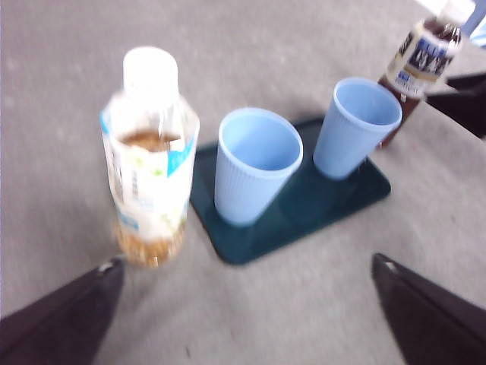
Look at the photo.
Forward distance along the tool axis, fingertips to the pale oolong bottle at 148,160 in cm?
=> Around 10.2 cm to go.
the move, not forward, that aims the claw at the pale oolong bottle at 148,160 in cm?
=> 6.4 cm left and 0.9 cm up in the tool frame.
